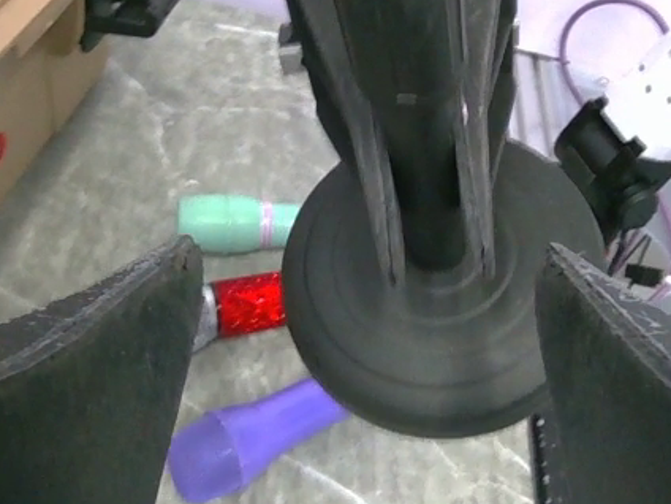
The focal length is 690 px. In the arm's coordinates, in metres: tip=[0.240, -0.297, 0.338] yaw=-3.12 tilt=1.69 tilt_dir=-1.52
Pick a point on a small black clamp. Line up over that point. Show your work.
Small black clamp: pixel (125, 10)
Where the gripper would land: below the image
Error right in the image ≈ -0.156 m
Error up in the image ≈ 0.331 m
Image right, in the arm's axes = (cos(yaw), sin(yaw)) = (cos(-3.12), sin(-3.12)) = (-1.000, -0.022)
Image up, in the arm's axes = (-sin(yaw), cos(yaw)) = (0.022, -1.000)
Move = error right · image right + error up · image up = -0.156 · (-1.000, -0.022) + 0.331 · (0.022, -1.000) = (0.163, -0.328) m
Goal = tip + move = (0.240, -0.297) + (0.163, -0.328) = (0.403, -0.625) m
Distance to move = √(0.163² + (-0.328)²) = 0.366 m
Lined up already (within 0.02 m)? 0.366 ≥ 0.02, so no
